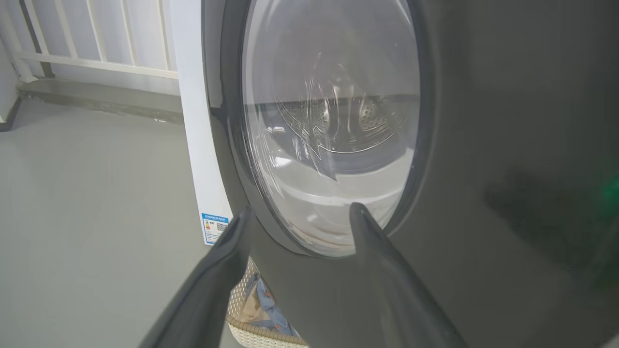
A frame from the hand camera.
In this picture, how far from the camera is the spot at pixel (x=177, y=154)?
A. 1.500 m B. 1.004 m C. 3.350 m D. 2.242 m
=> B.
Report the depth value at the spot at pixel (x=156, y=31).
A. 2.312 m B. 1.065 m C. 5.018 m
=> B.
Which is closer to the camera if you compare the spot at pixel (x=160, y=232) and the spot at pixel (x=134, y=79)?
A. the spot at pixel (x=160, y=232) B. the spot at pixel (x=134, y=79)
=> A.
